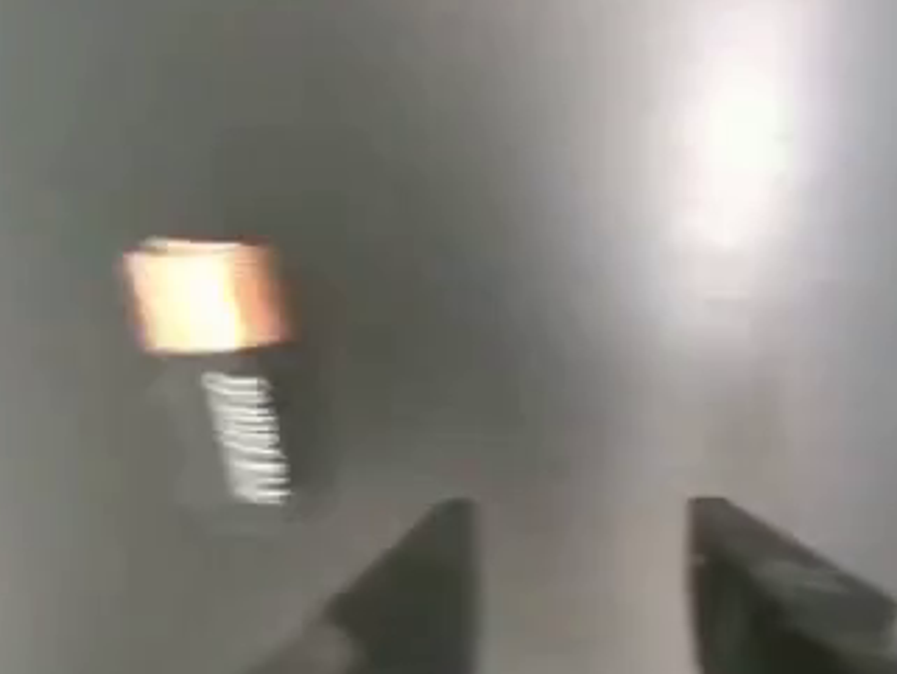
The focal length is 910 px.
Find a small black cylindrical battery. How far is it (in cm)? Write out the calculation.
Location: (205, 283)
Opposite edges: (196, 241), (250, 515)
Size in the image = √((250 - 196)² + (515 - 241)²) = 279 px
True size ≈ 5.3 cm
Depth = focal length × true size / size in the image = 910 × 5.3 / 279 = 17.3 cm
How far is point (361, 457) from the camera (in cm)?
17.4
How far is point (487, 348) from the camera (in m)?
0.170
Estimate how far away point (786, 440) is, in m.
0.175
